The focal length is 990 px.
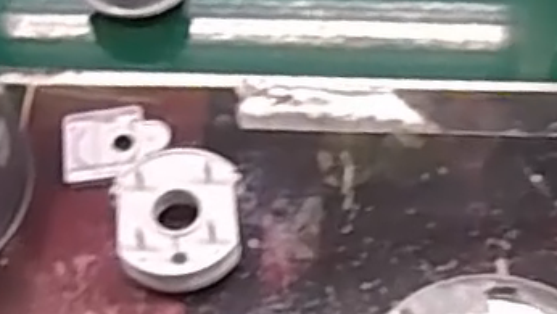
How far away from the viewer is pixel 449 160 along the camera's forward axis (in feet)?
1.735

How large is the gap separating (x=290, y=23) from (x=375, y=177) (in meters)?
0.122

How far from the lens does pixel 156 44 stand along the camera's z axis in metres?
0.617

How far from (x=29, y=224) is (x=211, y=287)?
10.5cm

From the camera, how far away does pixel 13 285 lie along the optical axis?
1.637 ft

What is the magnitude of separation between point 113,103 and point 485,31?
0.722ft

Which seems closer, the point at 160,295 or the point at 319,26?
the point at 160,295

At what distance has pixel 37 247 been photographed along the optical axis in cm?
51.1

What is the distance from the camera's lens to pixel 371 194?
52.0cm

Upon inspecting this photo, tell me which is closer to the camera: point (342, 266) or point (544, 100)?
point (342, 266)

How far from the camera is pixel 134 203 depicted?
489 mm

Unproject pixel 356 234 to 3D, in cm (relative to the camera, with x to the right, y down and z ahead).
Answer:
(4.0, 3.9, 50.8)

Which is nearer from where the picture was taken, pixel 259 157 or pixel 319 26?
pixel 259 157

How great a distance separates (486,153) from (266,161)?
4.65 inches

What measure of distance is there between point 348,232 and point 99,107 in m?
0.157

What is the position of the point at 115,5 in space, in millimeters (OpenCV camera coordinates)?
(-99, -92, 593)

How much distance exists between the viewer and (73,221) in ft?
1.710

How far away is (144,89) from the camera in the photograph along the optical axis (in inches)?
22.20

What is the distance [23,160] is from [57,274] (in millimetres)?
73

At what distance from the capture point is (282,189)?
1.715 ft

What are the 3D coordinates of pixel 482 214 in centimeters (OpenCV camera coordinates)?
(10.4, 3.0, 50.9)
